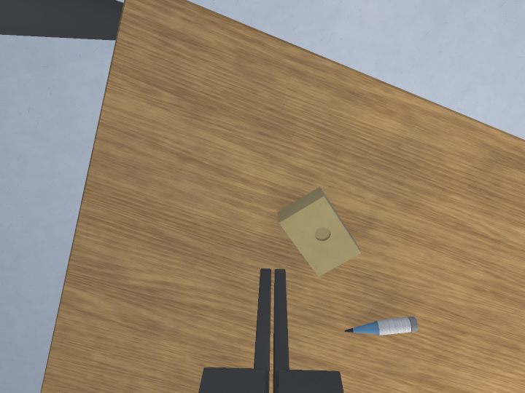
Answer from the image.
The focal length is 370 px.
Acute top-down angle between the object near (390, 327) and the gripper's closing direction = 7 deg
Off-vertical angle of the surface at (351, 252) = 90 deg
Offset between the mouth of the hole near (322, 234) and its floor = 0.4 cm
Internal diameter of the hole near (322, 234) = 1.7 cm
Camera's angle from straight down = 22 deg
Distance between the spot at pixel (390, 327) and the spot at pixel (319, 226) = 17.4 cm
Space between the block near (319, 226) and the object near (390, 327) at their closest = 10.0 cm
